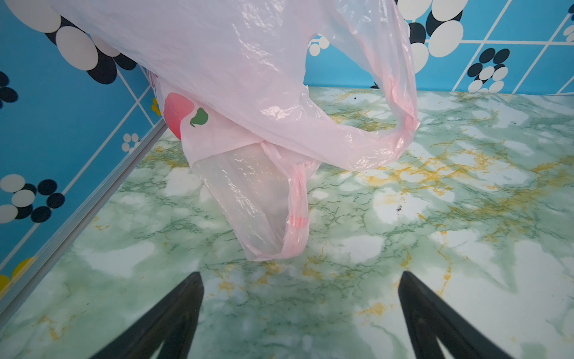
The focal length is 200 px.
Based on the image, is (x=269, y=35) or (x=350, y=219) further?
(x=350, y=219)

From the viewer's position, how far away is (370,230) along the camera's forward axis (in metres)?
0.200

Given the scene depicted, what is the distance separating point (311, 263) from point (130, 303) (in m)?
0.150

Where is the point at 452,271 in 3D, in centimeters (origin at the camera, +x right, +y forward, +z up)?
(13.2, 17.5, -8.6)

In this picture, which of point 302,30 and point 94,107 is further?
point 94,107

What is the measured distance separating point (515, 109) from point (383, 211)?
13.04 inches

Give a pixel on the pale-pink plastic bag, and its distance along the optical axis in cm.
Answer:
(248, 93), 15.3 cm

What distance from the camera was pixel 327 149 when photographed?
0.176m

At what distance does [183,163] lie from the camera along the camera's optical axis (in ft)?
0.861

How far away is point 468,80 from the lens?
0.409 m

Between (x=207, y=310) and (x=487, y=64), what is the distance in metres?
0.571

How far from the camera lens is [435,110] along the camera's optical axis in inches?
13.35

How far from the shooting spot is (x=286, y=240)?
0.152 metres

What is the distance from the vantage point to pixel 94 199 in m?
0.265

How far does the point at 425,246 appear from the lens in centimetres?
19.0

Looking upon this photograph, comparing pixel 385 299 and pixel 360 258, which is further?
pixel 360 258

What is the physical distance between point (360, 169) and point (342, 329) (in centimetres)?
12.1

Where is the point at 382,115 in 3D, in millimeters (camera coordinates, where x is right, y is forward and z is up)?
(137, 333, 78)
